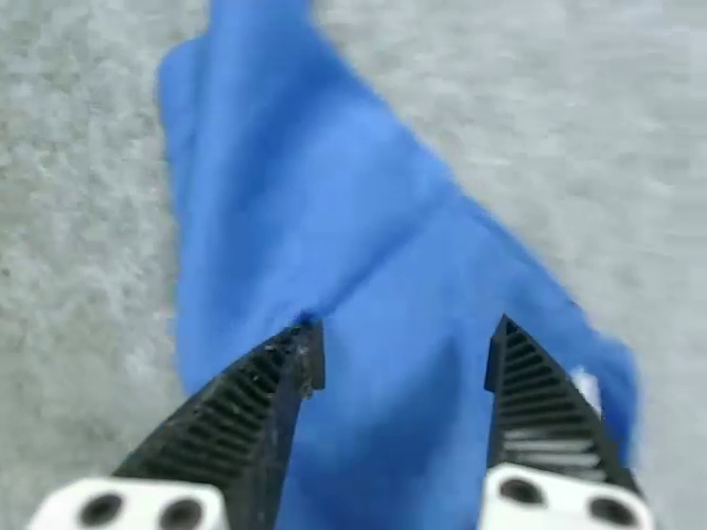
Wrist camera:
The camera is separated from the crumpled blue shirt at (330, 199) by 13.5 cm.
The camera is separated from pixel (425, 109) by 14.7 cm.
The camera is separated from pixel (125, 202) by 13.6 cm.
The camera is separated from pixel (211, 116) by 12.5 cm.
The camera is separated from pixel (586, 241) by 17.0 cm.
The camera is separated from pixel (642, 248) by 17.6 cm.
